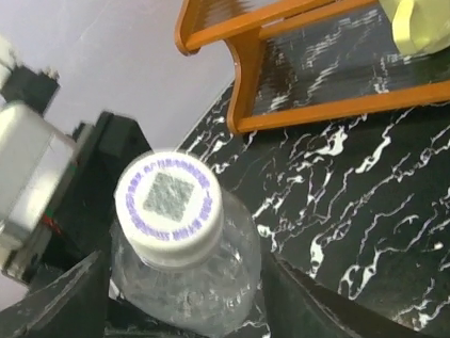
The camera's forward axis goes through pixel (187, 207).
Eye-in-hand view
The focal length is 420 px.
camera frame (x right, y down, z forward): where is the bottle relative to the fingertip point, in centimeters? (0.2, -0.7, -4.1)
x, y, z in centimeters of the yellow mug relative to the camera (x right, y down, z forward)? (22.7, -19.0, 38.8)
